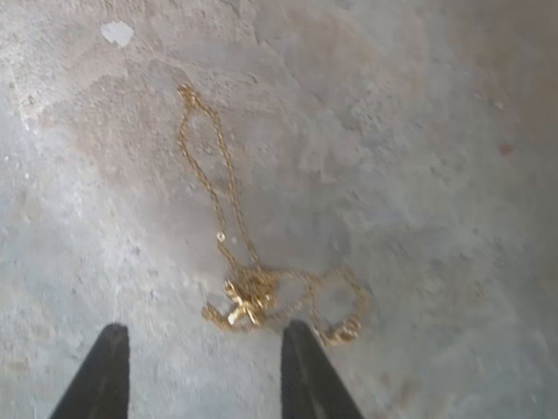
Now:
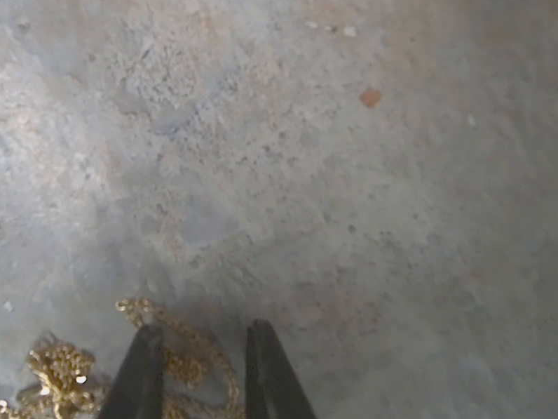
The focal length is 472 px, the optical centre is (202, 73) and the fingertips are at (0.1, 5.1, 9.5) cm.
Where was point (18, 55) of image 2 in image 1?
[284, 76]
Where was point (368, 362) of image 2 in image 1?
[468, 322]
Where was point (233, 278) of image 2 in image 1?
[390, 249]
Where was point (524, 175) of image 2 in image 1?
out of view
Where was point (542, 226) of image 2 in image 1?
out of view
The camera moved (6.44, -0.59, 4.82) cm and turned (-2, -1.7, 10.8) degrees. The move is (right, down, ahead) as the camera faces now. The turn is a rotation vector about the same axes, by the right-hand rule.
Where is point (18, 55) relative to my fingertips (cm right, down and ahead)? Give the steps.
Same point in image 1: (284, 76)
Lens distortion: small
With the camera's turn undone = (284, 76) rotated by (2, 1.7, -10.8) degrees = (296, 43)
Shift in x = 296 - 18 = 278 px
Pixels from centre = 296 - 202 = 94 px
Depth = (focal length × move right - pixels from centre × move ahead) / shift = (472 × 6.44 - 94 × 4.82) / 278 = (3039.68 - 453.08) / 278 = 2586.6 / 278 = 9.3 cm
Right of the camera = (x - centre x) × depth / focal length = (18 - 202) × 9.3 / 472 = -3.6 cm
Down from the camera = (y - centre y) × depth / focal length = (55 - 73) × 9.3 / 472 = -0.4 cm
Offset = (right, down, depth) - fingertips = (-3.6, -0.4, 9.3) - (0.1, 5.1, 9.5) = (-3.7, -5.5, -0.2) cm
Would the fingertips close on that exact spot? no
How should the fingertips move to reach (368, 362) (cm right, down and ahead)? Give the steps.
Same point in image 1: (468, 322)
Lens distortion: small
With the camera's turn undone = (468, 322) rotated by (2, 1.7, -10.8) degrees = (523, 251)
Shift in x = 523 - 368 = 155 px
Pixels from centre = 523 - 202 = 321 px
Depth = (focal length × move right - pixels from centre × move ahead) / shift = (472 × 6.44 - 321 × 4.82) / 155 = (3039.68 - 1547.22) / 155 = 1492.46 / 155 = 9.6 cm
Right of the camera ≈ 3.4 cm
Down from the camera ≈ 5.5 cm
Offset = (right, down, depth) - fingertips = (3.4, 5.5, 9.6) - (0.1, 5.1, 9.5) = (3.3, 0.4, 0.1) cm
Would the fingertips close on that exact spot? maybe
